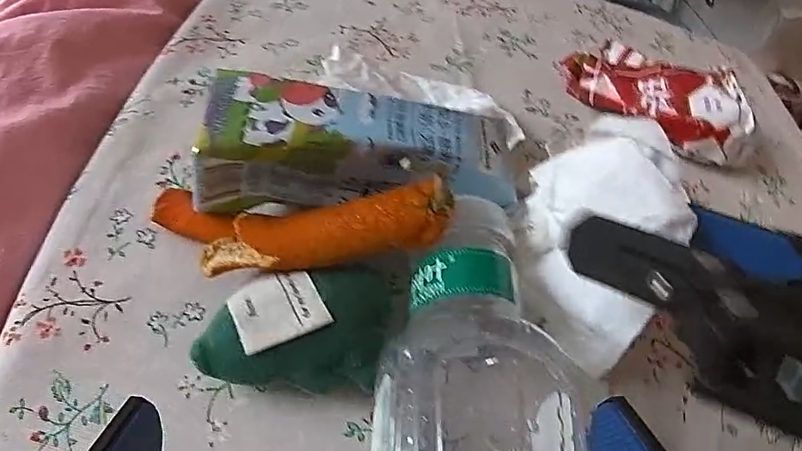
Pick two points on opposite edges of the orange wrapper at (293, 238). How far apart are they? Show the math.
True size: about 9.4 cm
Edge pixels: (202, 257), (450, 207)
Apparent size = sqrt((450 - 202)^2 + (257 - 207)^2) = 253 px
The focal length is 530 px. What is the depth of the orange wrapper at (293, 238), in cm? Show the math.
Distance from the camera = focal length * true size / apparent size = 530 * 9.4 / 253 = 19.7 cm
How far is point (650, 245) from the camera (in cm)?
12.3
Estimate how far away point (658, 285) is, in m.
0.118
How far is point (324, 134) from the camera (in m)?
0.180
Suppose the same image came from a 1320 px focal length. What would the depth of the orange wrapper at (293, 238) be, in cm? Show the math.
Distance from the camera = focal length * true size / apparent size = 1320 * 9.4 / 253 = 49.0 cm
